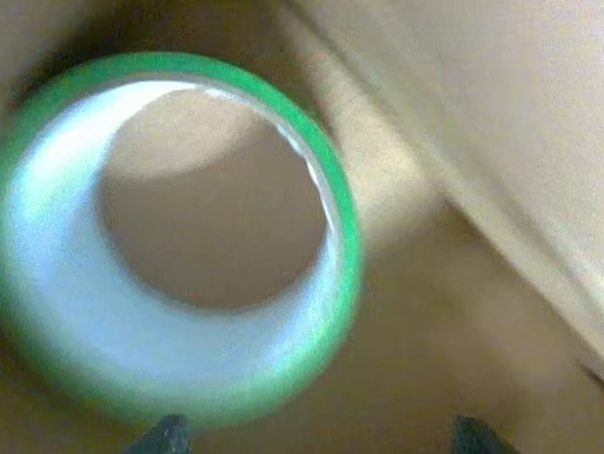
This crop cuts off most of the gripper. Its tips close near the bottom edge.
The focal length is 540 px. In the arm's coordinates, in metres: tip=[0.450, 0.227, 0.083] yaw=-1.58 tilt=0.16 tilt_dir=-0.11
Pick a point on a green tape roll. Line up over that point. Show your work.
Green tape roll: at (149, 356)
Spot straight below the gripper: (321, 279)
Gap right in the image ≈ -0.056 m
Gap up in the image ≈ -0.023 m
Image right, in the arm's axes = (cos(yaw), sin(yaw)) = (cos(-1.58), sin(-1.58)) = (-0.009, -1.000)
Image up, in the arm's axes = (-sin(yaw), cos(yaw)) = (1.000, -0.009)
Move = gap right × image right + gap up × image up = -0.056 × (-0.009, -1.000) + (-0.023) × (1.000, -0.009) = (-0.022, 0.056) m
Target = tip + move = (0.450, 0.227) + (-0.022, 0.056) = (0.428, 0.283) m
Length of the move = √((-0.022)² + 0.056²) = 0.060 m
Lined up already (within 0.02 m)? 0.060 ≥ 0.02, so no
